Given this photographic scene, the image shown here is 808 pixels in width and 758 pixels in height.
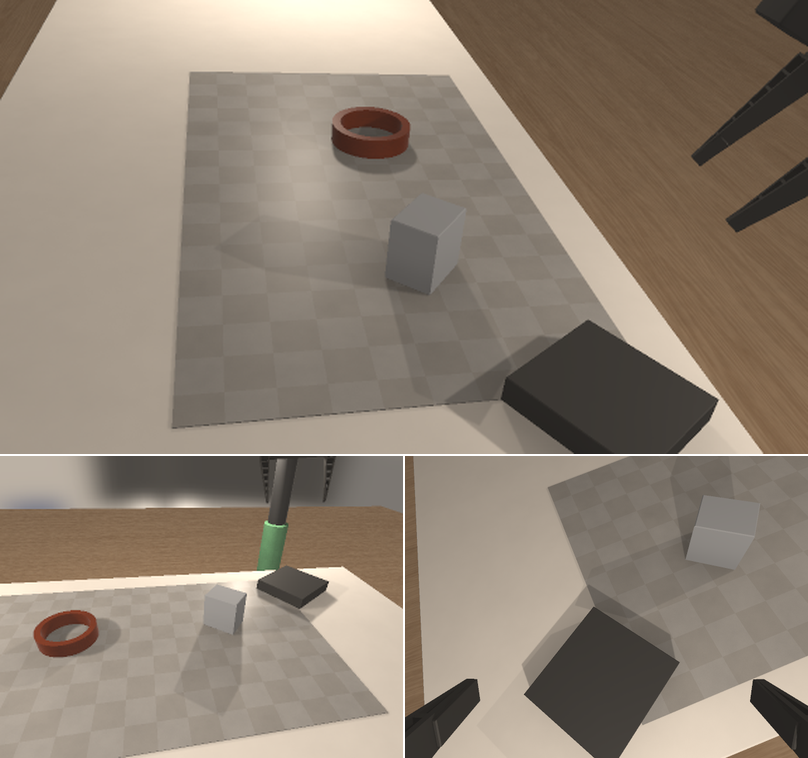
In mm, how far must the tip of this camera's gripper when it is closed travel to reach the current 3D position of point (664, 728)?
192

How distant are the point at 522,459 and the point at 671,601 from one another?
0.38m

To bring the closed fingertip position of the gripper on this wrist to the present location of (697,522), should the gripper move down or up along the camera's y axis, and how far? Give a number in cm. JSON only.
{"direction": "up", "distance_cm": 12.3}

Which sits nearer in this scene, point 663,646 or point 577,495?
point 663,646

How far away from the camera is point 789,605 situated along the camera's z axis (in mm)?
295

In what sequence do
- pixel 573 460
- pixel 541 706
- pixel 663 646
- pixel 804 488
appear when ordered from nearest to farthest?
pixel 541 706
pixel 663 646
pixel 804 488
pixel 573 460

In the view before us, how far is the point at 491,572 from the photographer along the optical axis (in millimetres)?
370

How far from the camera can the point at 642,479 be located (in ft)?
1.32

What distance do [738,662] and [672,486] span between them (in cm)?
27.1

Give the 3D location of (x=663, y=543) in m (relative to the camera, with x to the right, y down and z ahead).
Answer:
(0.077, -0.086, 0.350)

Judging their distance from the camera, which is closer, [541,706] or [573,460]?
[541,706]

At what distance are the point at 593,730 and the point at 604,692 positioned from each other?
0.117 feet

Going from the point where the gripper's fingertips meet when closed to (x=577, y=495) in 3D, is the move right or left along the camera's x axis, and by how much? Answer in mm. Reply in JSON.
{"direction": "left", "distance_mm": 49}

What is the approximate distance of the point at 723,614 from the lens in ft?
0.98

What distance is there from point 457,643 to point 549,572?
0.15 m

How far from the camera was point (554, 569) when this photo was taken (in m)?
0.36

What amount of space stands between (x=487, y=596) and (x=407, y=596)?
1.46 meters

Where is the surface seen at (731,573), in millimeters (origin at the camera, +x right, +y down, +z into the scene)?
(155, -42, 320)

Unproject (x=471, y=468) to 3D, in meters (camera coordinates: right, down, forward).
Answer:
(-0.246, -0.253, 0.471)

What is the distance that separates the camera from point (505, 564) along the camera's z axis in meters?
0.37

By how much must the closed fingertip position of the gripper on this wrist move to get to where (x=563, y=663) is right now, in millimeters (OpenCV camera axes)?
(-49, 27, 174)

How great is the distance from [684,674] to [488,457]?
0.50m

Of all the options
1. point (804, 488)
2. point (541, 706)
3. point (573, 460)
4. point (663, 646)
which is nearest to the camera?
point (541, 706)

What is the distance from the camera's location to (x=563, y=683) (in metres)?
0.27

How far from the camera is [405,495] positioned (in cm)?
182.3

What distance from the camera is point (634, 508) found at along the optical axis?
1.253ft
